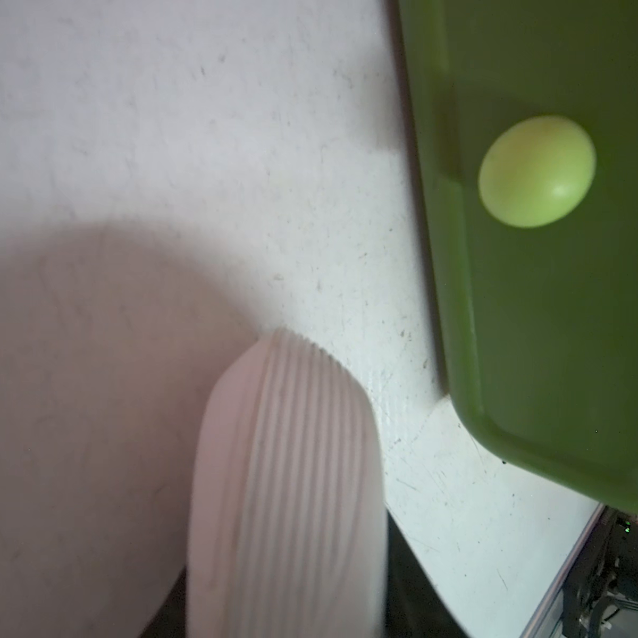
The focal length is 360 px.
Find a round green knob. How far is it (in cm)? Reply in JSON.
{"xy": [538, 165], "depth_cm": 8.1}
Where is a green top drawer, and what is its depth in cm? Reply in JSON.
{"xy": [598, 311], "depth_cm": 9.4}
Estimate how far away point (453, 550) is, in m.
0.174
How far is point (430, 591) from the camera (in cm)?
6.2
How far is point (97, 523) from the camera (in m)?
0.077
